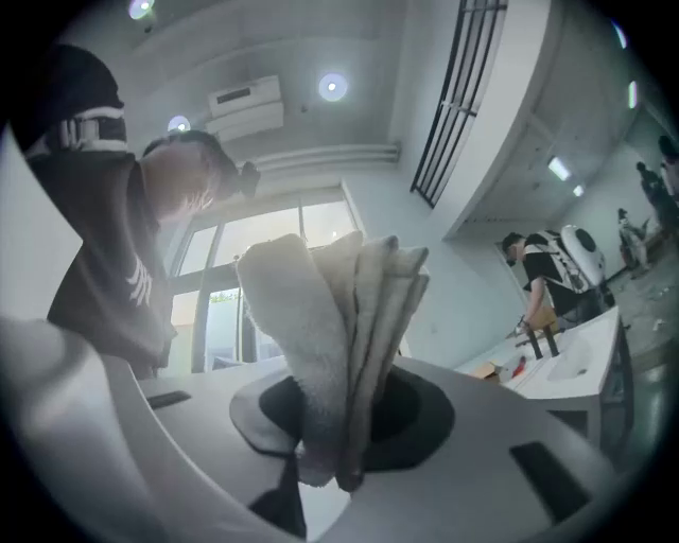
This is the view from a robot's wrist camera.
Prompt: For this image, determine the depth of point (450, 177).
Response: about 1.80 meters

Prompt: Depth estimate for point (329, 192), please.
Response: about 3.33 meters

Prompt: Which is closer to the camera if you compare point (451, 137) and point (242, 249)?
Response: point (451, 137)

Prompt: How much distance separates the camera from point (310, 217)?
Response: about 2.91 meters

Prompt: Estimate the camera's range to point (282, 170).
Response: about 2.93 meters

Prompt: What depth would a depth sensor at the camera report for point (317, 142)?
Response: about 2.77 meters

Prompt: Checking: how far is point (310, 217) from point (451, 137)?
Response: about 2.70 meters

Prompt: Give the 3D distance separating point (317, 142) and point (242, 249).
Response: about 2.61 meters

